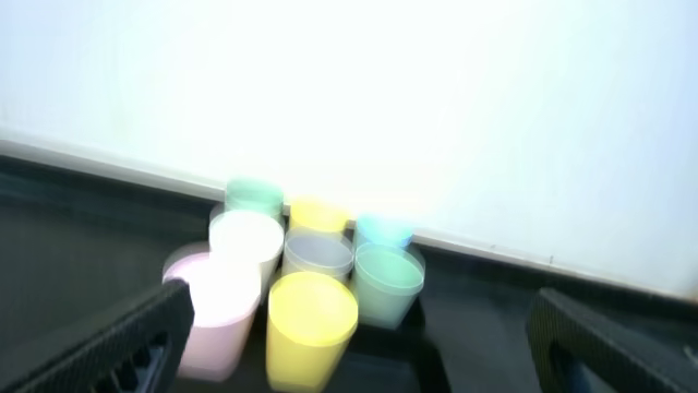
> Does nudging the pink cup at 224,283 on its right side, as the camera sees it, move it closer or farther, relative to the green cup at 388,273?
Farther
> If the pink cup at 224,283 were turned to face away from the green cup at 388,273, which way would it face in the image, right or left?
Left
